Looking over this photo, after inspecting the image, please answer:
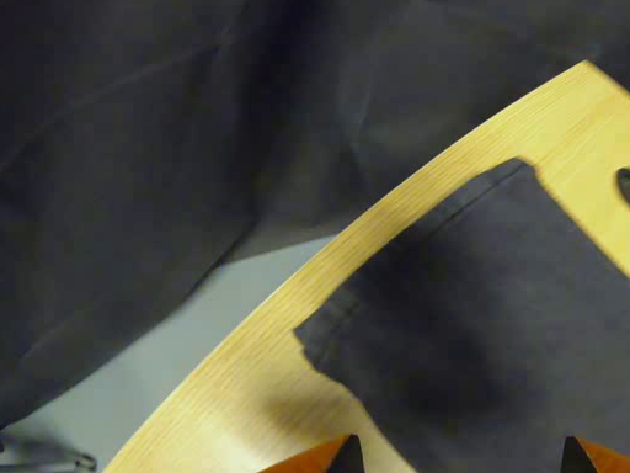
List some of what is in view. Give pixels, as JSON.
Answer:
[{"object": "cuffs", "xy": [420, 322]}]

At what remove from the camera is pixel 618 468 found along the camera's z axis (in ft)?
0.234

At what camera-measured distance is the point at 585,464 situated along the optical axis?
83 millimetres

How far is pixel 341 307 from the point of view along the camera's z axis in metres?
0.241

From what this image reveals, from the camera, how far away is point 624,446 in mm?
170

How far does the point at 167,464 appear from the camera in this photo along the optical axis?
214 millimetres
